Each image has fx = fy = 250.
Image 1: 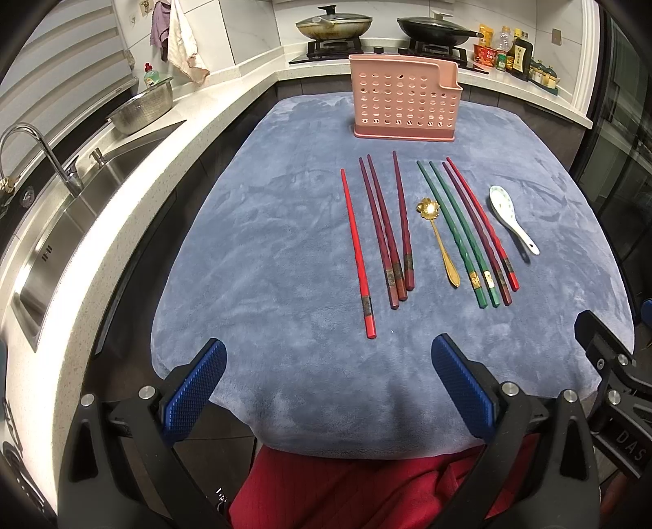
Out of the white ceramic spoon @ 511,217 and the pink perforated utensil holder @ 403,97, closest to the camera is the white ceramic spoon.
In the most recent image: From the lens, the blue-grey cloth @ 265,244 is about 28.5 centimetres away.
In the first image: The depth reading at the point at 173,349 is 22.7 centimetres.
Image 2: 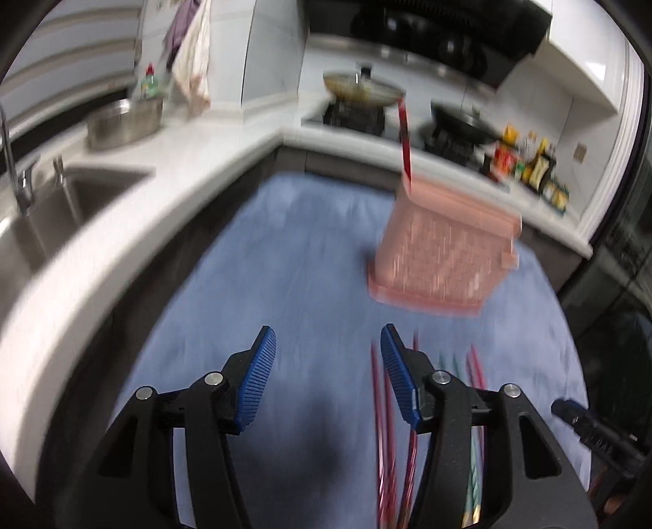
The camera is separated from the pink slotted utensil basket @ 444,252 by 25.4 centimetres.
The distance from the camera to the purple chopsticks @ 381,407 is 21.4 centimetres.
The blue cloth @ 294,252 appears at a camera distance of 35.0 centimetres.
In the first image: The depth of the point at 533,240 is 24.1 centimetres.
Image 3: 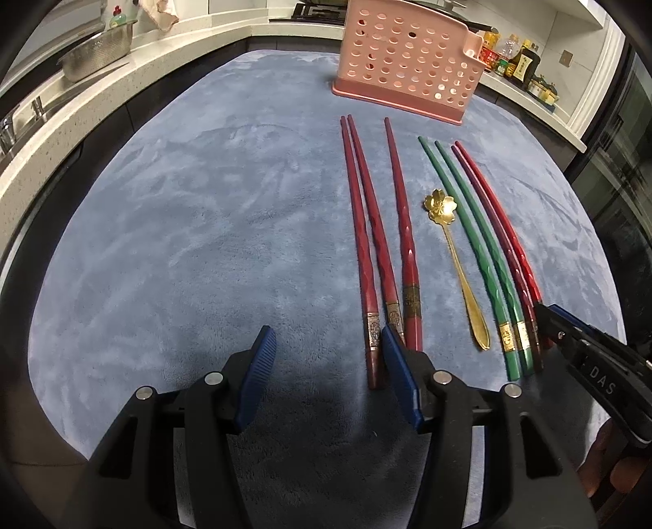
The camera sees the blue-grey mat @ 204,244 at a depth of 13.7 centimetres.
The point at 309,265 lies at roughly 13.9 centimetres from the camera.
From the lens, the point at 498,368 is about 11.9 centimetres away.
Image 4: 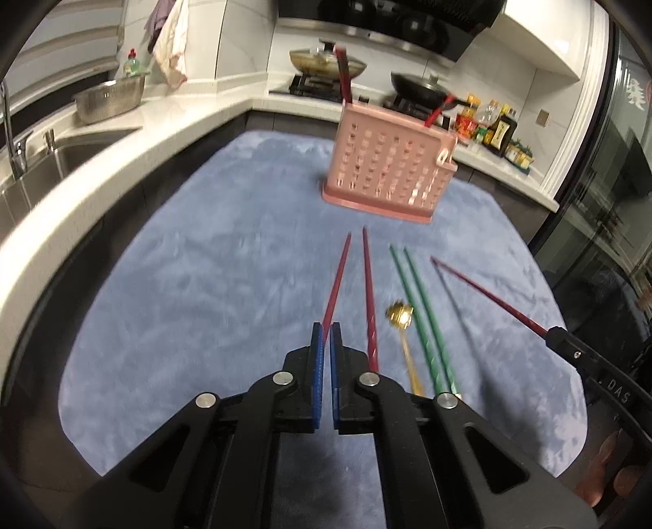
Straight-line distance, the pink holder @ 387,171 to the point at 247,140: 32.9 centimetres.
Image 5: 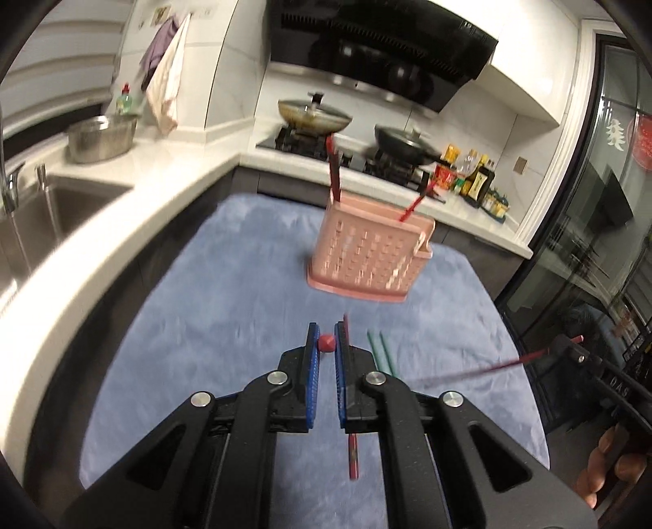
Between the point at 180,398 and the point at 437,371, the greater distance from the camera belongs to the point at 437,371.
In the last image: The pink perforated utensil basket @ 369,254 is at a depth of 36.9 centimetres.
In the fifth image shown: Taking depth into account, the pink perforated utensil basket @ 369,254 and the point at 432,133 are 117.7 centimetres apart.
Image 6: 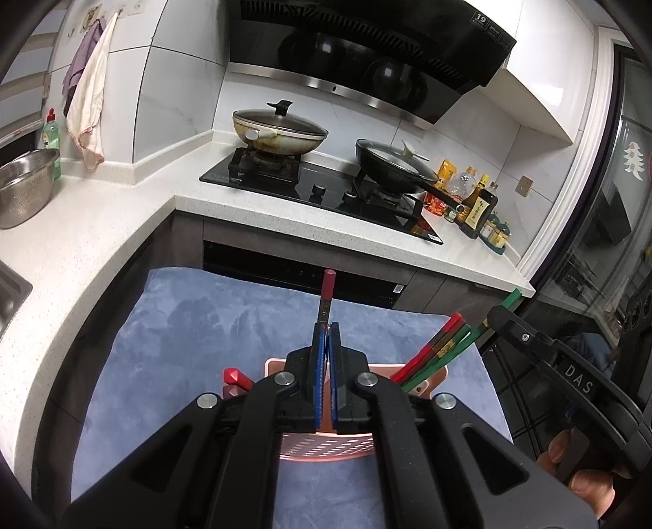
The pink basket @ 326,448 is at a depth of 18.8 centimetres.
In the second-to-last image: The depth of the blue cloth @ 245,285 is 36.8 centimetres.
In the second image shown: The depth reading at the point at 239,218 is 38.7 centimetres.
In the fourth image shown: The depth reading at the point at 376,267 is 29.0 centimetres.
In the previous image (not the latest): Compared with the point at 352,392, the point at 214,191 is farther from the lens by 54.7 centimetres.
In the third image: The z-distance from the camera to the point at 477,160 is 23.0 centimetres.
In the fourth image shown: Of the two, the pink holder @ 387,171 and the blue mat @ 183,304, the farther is the pink holder.
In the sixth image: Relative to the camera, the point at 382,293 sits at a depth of 74.0 centimetres.
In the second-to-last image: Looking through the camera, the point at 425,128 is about 114.1 centimetres away.
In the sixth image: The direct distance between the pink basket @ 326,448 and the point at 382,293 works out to 58.3 centimetres.
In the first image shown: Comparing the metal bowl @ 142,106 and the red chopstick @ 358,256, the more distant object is the metal bowl.
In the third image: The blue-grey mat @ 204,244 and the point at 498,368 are 19.6 centimetres apart.
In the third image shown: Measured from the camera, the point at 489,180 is 21.4 centimetres away.
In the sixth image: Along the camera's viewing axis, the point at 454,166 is 103.7 centimetres out.
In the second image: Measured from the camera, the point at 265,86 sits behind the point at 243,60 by 18.4 centimetres.
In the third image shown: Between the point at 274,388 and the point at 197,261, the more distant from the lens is the point at 197,261.
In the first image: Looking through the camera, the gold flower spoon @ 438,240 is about 26.0 centimetres away.
